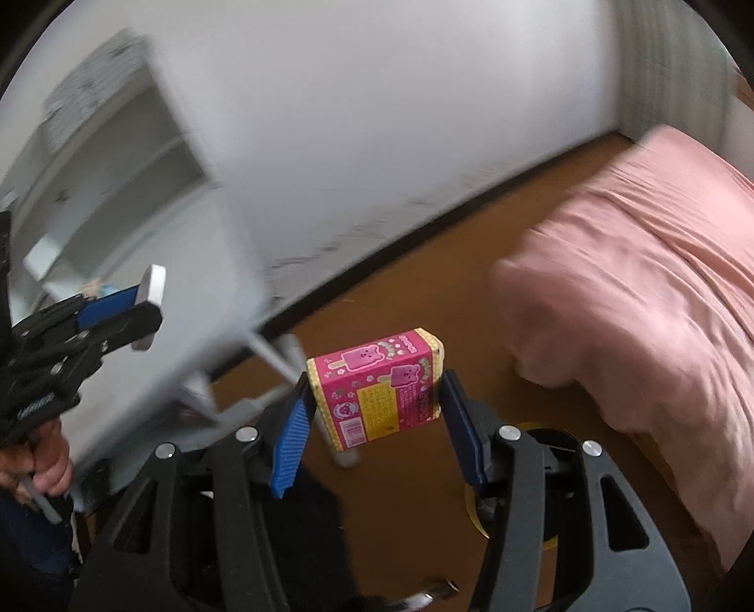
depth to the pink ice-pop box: 0.104 m
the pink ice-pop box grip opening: 0.050 m
